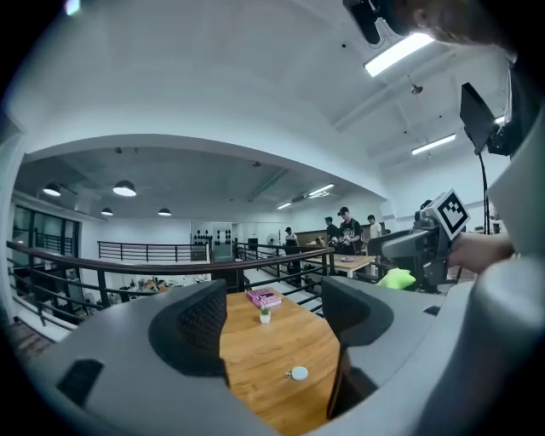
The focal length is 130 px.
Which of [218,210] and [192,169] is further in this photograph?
[218,210]

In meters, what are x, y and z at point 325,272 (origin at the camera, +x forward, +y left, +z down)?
(1.754, -0.768, 0.830)

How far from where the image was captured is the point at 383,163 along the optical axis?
11.403ft

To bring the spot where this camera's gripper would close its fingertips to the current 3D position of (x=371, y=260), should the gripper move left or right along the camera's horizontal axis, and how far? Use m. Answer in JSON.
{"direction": "right", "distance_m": 1.510}

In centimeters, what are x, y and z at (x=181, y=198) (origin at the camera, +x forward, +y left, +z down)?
(524.0, 430.0, -86.0)

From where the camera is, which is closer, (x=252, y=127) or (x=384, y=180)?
(x=252, y=127)

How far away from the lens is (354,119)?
204.4 centimetres

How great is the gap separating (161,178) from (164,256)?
12.146 ft

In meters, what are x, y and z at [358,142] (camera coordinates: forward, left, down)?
(2.803, -2.274, -2.003)

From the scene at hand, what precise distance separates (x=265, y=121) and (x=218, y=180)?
360.2 centimetres

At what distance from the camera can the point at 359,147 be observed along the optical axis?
2.876 meters

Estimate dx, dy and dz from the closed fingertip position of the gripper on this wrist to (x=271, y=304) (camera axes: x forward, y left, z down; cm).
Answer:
(63.0, 2.6, 51.2)

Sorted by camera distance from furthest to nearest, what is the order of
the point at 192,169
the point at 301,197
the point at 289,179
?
the point at 301,197
the point at 289,179
the point at 192,169

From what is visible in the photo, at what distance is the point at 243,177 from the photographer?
14.827ft

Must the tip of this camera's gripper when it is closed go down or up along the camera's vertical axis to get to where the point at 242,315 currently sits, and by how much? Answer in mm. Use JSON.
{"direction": "down", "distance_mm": 512}

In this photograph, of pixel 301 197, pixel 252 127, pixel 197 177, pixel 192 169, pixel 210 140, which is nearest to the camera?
pixel 210 140

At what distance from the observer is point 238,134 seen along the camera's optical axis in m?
1.230

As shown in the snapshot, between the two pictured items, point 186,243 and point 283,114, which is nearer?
point 283,114

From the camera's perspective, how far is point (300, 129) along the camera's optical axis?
1769 mm

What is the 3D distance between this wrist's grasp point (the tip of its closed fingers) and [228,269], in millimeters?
1086

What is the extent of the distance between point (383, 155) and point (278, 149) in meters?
3.980

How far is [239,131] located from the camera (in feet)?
4.074

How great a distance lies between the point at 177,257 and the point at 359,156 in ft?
26.736

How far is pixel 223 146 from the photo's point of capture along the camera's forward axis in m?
1.189

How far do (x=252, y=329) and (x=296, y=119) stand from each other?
253.2cm

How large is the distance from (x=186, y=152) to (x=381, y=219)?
21.452 feet

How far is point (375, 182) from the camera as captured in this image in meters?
3.078
